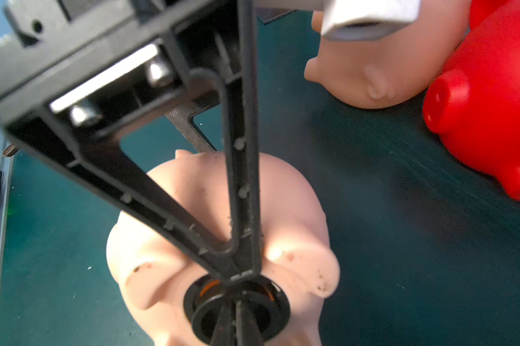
the rounded peach-pink plastic piggy bank at (373, 74) in-plane end effector correction = Right by 0.12 m, then up by 0.08 m
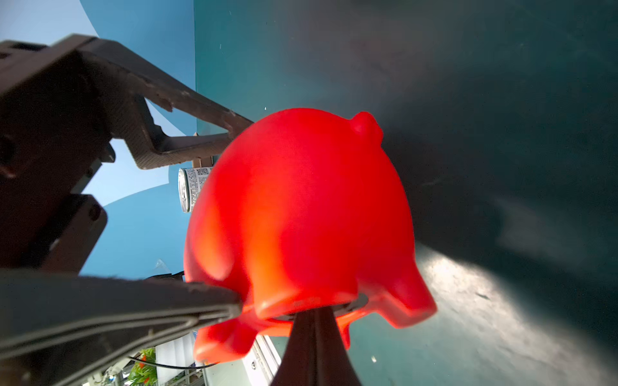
the glossy red piggy bank at (299, 236) in-plane end effector correction = Left by 0.00 m, then up by 0.05 m
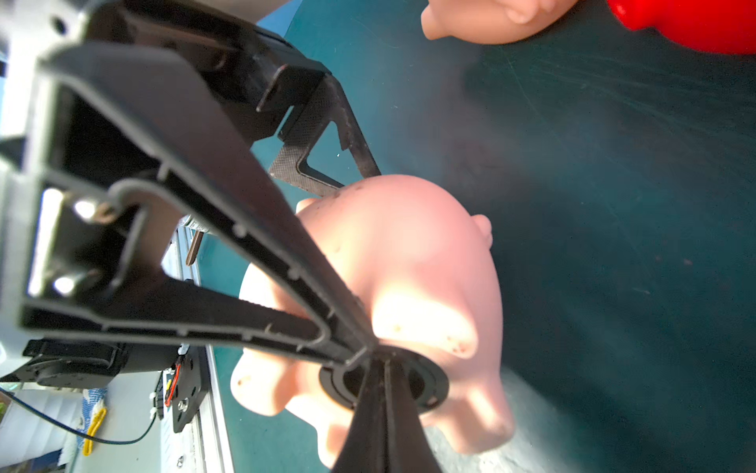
the rounded peach-pink plastic piggy bank at (486, 22) in-plane end effector correction = Right by 0.07 m, then up by 0.12 m
